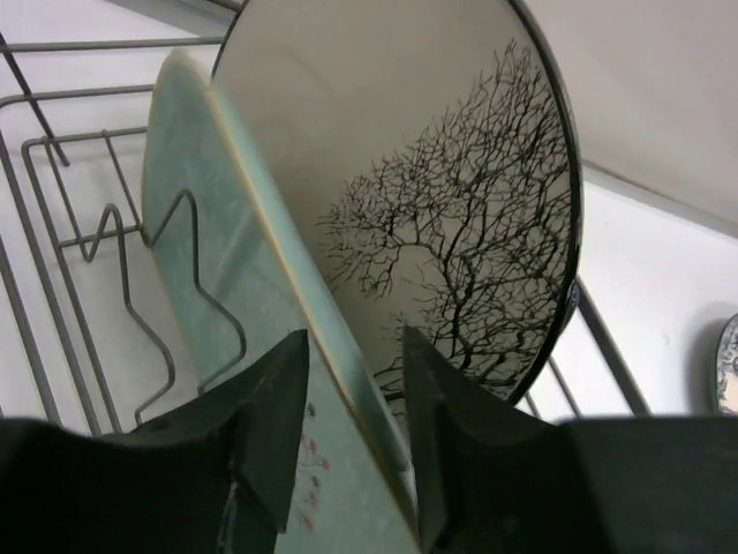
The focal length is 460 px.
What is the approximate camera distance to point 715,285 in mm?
500

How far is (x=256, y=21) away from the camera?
20.4 centimetres

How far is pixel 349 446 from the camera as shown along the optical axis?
134 mm

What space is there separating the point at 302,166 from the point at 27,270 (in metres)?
0.16

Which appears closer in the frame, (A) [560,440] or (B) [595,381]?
(A) [560,440]

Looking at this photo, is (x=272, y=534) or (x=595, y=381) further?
(x=595, y=381)

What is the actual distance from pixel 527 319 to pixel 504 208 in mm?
37

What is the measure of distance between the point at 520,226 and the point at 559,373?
253mm

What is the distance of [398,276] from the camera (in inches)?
7.48

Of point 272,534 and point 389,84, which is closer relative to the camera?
point 272,534

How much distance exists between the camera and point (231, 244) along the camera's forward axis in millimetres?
172

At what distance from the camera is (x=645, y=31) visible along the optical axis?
0.37m

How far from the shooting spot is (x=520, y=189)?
0.468ft

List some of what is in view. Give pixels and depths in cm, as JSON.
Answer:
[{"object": "pale green plate", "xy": [219, 231], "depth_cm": 17.9}, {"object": "round beige dark-rimmed plate", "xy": [404, 150], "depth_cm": 17.7}]

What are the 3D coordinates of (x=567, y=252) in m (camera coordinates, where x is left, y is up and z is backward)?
(-0.057, 0.008, -0.131)

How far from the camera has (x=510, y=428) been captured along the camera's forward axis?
0.228 ft

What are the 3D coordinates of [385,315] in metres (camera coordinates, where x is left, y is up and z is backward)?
(-0.006, -0.015, -0.197)

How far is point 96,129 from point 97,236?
7.8 centimetres
